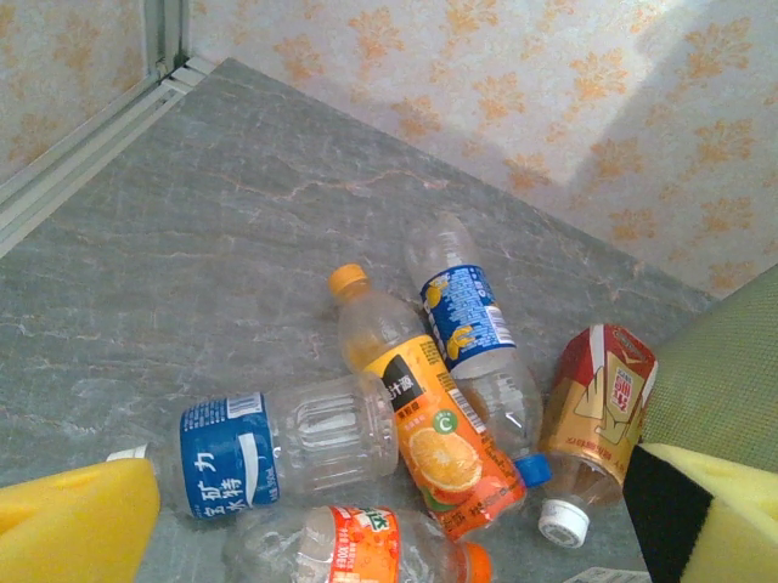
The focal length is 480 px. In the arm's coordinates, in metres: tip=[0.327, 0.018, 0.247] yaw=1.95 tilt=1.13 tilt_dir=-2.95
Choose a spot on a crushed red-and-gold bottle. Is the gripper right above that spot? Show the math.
Crushed red-and-gold bottle: pixel (598, 401)
Spot straight below the gripper: (252, 573)
Error right in the image ≈ 0.234 m
Error up in the image ≈ 0.121 m
Image right, in the arm's axes = (cos(yaw), sin(yaw)) = (cos(1.95), sin(1.95)) = (-0.370, 0.929)
Image up, in the arm's axes = (-sin(yaw), cos(yaw)) = (-0.929, -0.370)
Move = error right × image right + error up × image up = 0.234 × (-0.370, 0.929) + 0.121 × (-0.929, -0.370) = (-0.199, 0.173) m
Goal = tip + move = (0.327, 0.018) + (-0.199, 0.173) = (0.128, 0.191) m
Distance to move = √((-0.199)² + 0.173²) = 0.264 m
Lined up (within 0.02 m)? 0.264 ≥ 0.02, so no
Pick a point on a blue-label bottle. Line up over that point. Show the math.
Blue-label bottle: pixel (231, 456)
Spot straight below the gripper: (252, 573)
Error right in the image ≈ -0.021 m
Error up in the image ≈ 0.053 m
Image right, in the arm's axes = (cos(yaw), sin(yaw)) = (cos(1.95), sin(1.95)) = (-0.370, 0.929)
Image up, in the arm's axes = (-sin(yaw), cos(yaw)) = (-0.929, -0.370)
Move = error right × image right + error up × image up = -0.021 × (-0.370, 0.929) + 0.053 × (-0.929, -0.370) = (-0.041, -0.039) m
Goal = tip + move = (0.327, 0.018) + (-0.041, -0.039) = (0.286, -0.021) m
Distance to move = √((-0.041)² + (-0.039)²) = 0.057 m
Lined up before moving (within 0.02 m)? 0.057 ≥ 0.02, so no
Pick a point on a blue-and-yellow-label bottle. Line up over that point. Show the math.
Blue-and-yellow-label bottle: pixel (466, 318)
Spot straight below the gripper: (252, 573)
Error right in the image ≈ 0.133 m
Error up in the image ≈ 0.178 m
Image right, in the arm's axes = (cos(yaw), sin(yaw)) = (cos(1.95), sin(1.95)) = (-0.370, 0.929)
Image up, in the arm's axes = (-sin(yaw), cos(yaw)) = (-0.929, -0.370)
Move = error right × image right + error up × image up = 0.133 × (-0.370, 0.929) + 0.178 × (-0.929, -0.370) = (-0.215, 0.058) m
Goal = tip + move = (0.327, 0.018) + (-0.215, 0.058) = (0.112, 0.076) m
Distance to move = √((-0.215)² + 0.058²) = 0.223 m
Lined up before moving (within 0.02 m)? 0.223 ≥ 0.02, so no
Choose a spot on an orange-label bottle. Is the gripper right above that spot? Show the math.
Orange-label bottle: pixel (447, 452)
Spot straight below the gripper: (252, 573)
Error right in the image ≈ 0.109 m
Error up in the image ≈ 0.072 m
Image right, in the arm's axes = (cos(yaw), sin(yaw)) = (cos(1.95), sin(1.95)) = (-0.370, 0.929)
Image up, in the arm's axes = (-sin(yaw), cos(yaw)) = (-0.929, -0.370)
Move = error right × image right + error up × image up = 0.109 × (-0.370, 0.929) + 0.072 × (-0.929, -0.370) = (-0.107, 0.075) m
Goal = tip + move = (0.327, 0.018) + (-0.107, 0.075) = (0.220, 0.093) m
Distance to move = √((-0.107)² + 0.075²) = 0.131 m
Lined up (within 0.02 m)? 0.131 ≥ 0.02, so no
